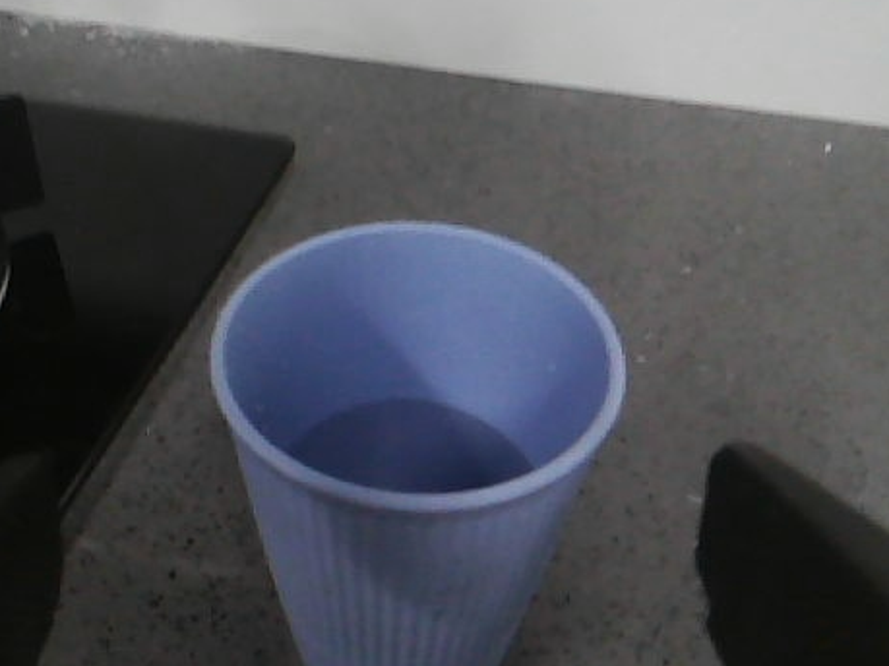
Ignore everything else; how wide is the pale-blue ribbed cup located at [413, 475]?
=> ~76 millimeters
